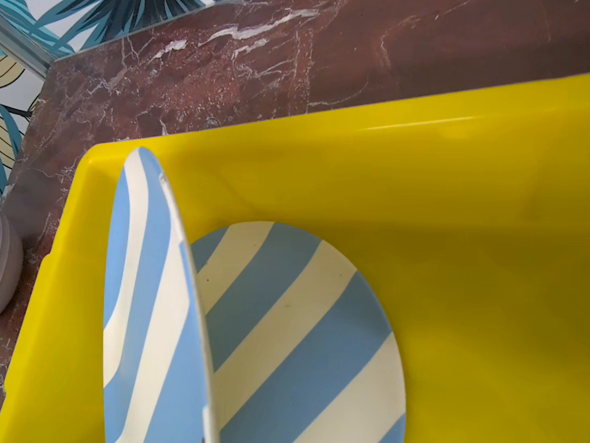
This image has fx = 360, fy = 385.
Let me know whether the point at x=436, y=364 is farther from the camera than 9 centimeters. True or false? true
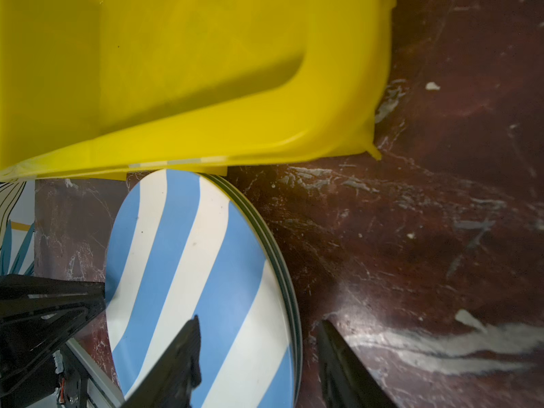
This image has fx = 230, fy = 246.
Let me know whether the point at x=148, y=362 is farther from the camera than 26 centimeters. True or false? false
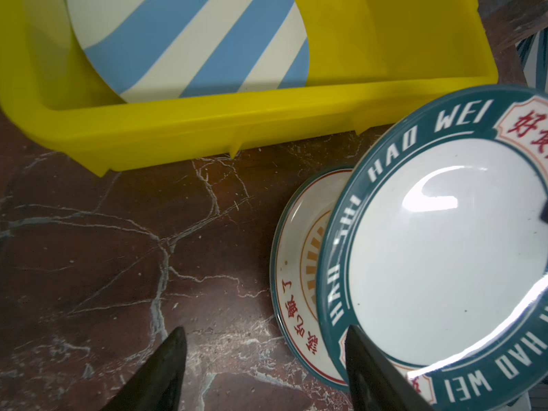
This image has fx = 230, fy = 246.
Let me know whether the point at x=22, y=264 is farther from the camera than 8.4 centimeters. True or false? true
